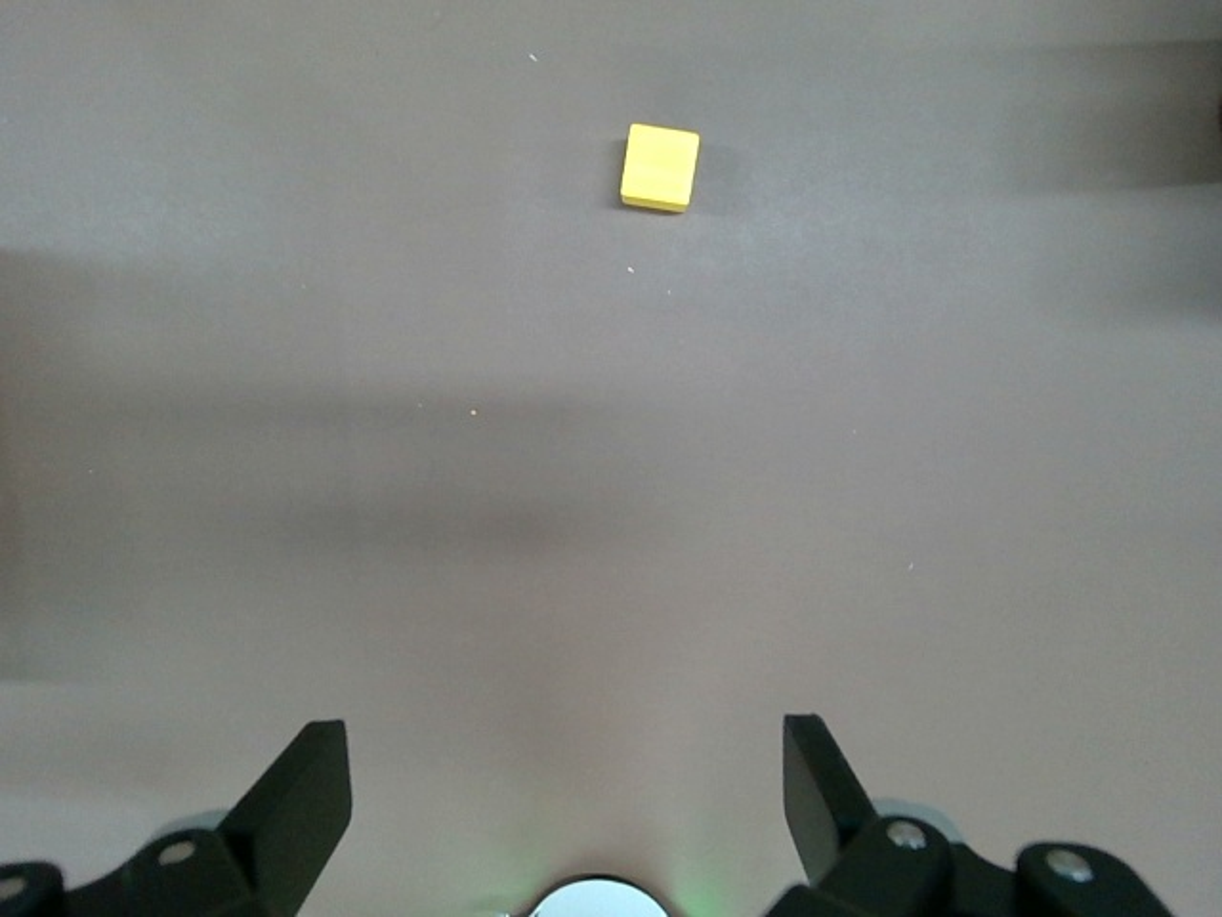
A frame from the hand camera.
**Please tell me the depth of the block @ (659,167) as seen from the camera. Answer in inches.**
I'd estimate 20.7 in.

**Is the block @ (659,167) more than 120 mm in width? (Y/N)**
N

